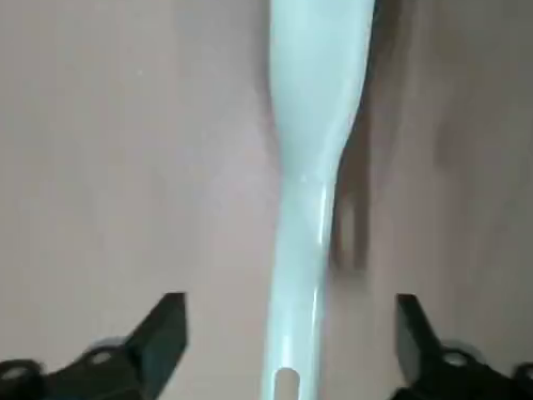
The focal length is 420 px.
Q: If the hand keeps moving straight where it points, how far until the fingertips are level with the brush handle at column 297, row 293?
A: about 19 mm
